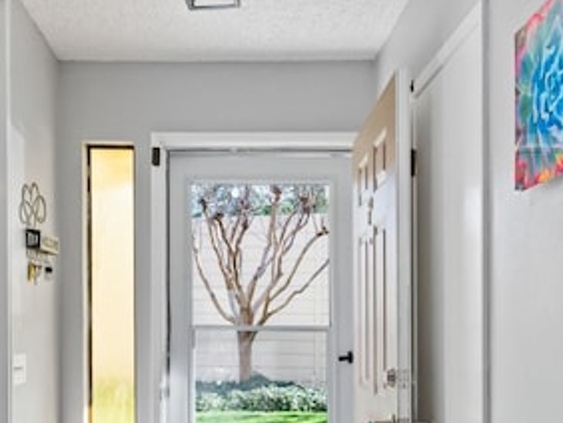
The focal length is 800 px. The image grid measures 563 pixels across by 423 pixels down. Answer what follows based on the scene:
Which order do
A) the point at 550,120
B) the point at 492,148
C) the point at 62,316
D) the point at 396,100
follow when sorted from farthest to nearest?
the point at 62,316 > the point at 396,100 > the point at 492,148 > the point at 550,120

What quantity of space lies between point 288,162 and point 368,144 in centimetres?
84

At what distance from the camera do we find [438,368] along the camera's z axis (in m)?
2.62

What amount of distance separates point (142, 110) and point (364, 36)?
3.55 ft

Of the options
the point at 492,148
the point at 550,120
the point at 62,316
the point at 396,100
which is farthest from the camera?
the point at 62,316

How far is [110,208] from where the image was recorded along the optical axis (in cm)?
390

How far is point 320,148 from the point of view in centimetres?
400

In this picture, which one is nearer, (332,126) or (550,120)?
(550,120)

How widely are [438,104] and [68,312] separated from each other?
78.0 inches

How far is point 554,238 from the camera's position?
172 cm

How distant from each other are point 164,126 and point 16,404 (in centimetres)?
155

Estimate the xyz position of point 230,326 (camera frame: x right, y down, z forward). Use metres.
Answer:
(-0.25, 0.57, 3.89)

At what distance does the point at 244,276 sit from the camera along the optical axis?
393 centimetres

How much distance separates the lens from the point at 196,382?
3870 mm

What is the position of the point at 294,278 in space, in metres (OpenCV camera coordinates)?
(0.06, 0.33, 3.93)

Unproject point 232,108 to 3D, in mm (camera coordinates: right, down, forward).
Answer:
(-240, -483, 3910)

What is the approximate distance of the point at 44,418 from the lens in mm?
3321

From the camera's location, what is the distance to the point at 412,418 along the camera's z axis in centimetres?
263

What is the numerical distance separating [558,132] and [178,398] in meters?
2.66

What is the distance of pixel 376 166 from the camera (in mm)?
3074

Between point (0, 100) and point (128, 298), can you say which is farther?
point (128, 298)

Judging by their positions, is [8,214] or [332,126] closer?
[8,214]

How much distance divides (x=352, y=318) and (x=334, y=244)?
0.38 metres
